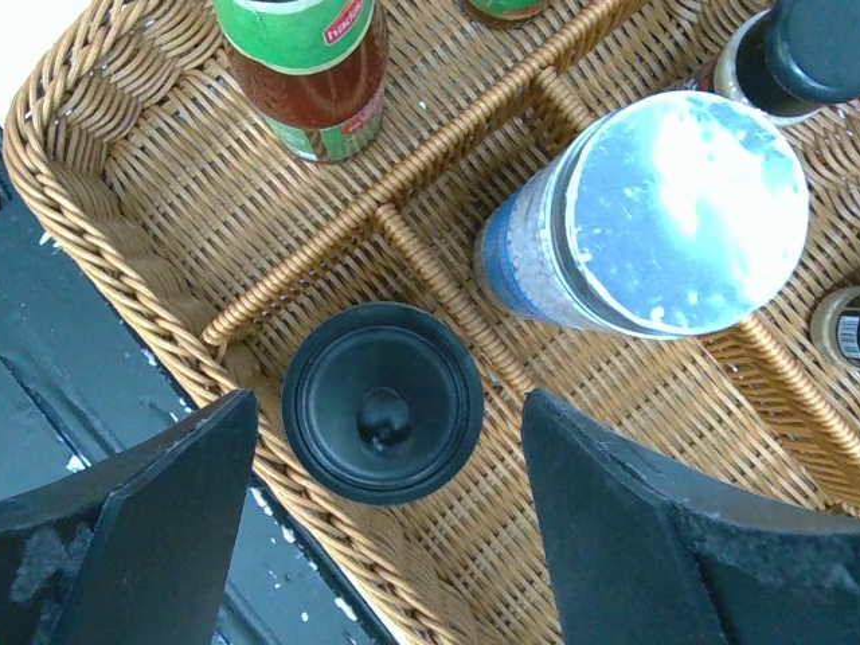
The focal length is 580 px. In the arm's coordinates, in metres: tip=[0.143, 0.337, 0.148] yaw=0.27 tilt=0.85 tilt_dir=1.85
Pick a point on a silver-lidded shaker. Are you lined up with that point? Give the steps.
Silver-lidded shaker: pixel (673, 217)
Going straight down, the gripper lands at: (387, 391)
Error right in the image ≈ 0.066 m
Error up in the image ≈ 0.044 m
Image right, in the arm's axes = (cos(yaw), sin(yaw)) = (cos(0.27), sin(0.27)) = (0.964, 0.267)
Image up, in the arm's axes = (-sin(yaw), cos(yaw)) = (-0.267, 0.964)
Move = error right × image right + error up × image up = 0.066 × (0.964, 0.267) + 0.044 × (-0.267, 0.964) = (0.052, 0.060) m
New position = tip + move = (0.143, 0.337) + (0.052, 0.060) = (0.195, 0.397) m
Distance to move = √(0.052² + 0.060²) = 0.079 m
Lined up (within 0.02 m)? 0.079 ≥ 0.02, so no
